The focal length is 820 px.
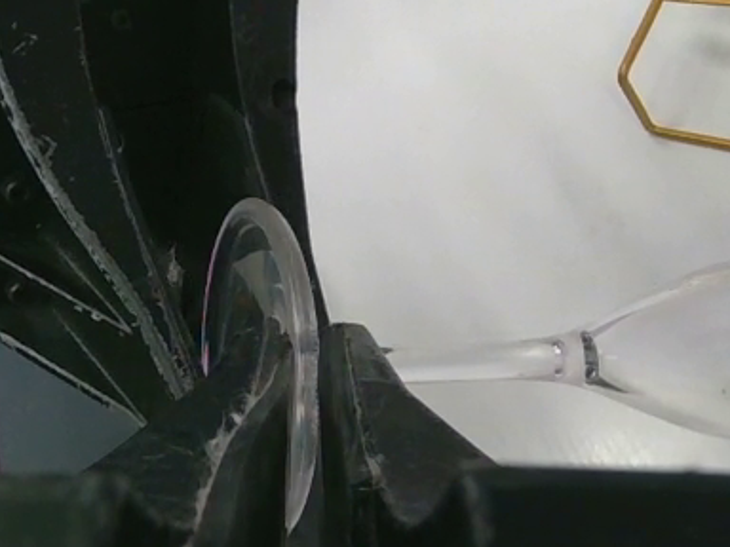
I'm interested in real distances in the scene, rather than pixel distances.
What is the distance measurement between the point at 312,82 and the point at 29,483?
60.8 cm

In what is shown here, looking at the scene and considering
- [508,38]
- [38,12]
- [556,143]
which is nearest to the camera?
[38,12]

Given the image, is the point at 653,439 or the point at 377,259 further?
the point at 377,259

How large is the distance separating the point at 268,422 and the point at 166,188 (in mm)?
112

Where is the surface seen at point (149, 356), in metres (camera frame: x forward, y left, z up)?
(0.180, 0.048, -0.018)

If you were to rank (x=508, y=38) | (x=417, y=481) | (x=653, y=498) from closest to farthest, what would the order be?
(x=653, y=498) → (x=417, y=481) → (x=508, y=38)

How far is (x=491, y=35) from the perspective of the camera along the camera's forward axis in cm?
52.2

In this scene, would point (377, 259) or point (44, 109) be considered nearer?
point (44, 109)

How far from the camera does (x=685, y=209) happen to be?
0.408 m

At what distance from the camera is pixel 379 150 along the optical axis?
0.552 m

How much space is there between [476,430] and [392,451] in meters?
0.368

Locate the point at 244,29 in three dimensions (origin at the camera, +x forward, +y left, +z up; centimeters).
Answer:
(18.1, 2.7, 5.5)

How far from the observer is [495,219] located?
477 mm

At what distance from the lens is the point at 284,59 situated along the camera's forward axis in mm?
189

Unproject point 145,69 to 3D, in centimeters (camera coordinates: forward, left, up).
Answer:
(18.3, 5.0, 4.7)

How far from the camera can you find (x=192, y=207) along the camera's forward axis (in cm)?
19.7

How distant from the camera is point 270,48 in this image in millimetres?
187

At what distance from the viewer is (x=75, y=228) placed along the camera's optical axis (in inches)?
6.63

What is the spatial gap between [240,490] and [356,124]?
1.685ft

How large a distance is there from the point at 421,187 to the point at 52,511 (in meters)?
0.492

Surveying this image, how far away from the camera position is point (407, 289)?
50.1cm

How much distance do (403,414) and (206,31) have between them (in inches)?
4.75

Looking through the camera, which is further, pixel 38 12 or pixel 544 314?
pixel 544 314
